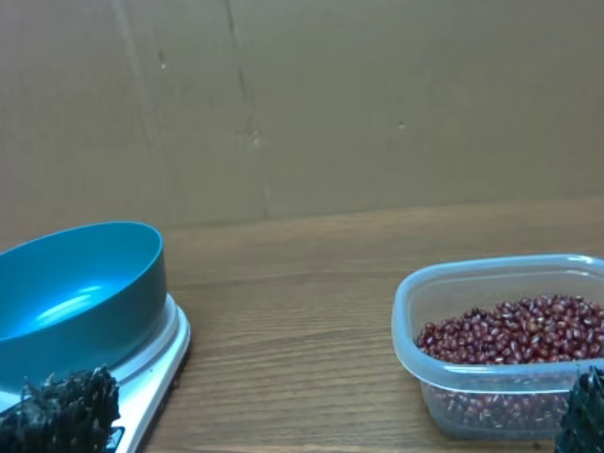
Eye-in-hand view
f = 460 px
Prompt: Find which of the surface at <24, 136> and the surface at <391, 259> lies farther from the camera.
[a] the surface at <24, 136>
[b] the surface at <391, 259>
Response: a

Prompt: Of the two, the surface at <401, 30> and the surface at <9, 332>, which is closest to the camera?
[a] the surface at <401, 30>
[b] the surface at <9, 332>
Response: b

Prompt: Which is nearer to us in this shot, the surface at <270, 85> or the surface at <433, 257>?
[a] the surface at <433, 257>
[b] the surface at <270, 85>
Response: a

Prompt: What is the true 3D distance from the surface at <433, 257> to the surface at <24, 136>?
[a] 57.1 cm
[b] 81.8 cm
Response: a

Prompt: What distance separates the surface at <247, 283> from the camera?
[a] 50.9 cm
[b] 24.4 cm
Response: a

Prompt: Measure how far the surface at <391, 259> and the surface at <247, 283> are from each other.
[a] 15.9 cm
[b] 3.8 cm
[c] 6.1 cm
[d] 9.8 cm
Response: a

Prompt: Roughly how far is the surface at <401, 30> from the surface at <9, 332> in the actual scene?
[a] 49.4 cm
[b] 31.5 cm
Response: a

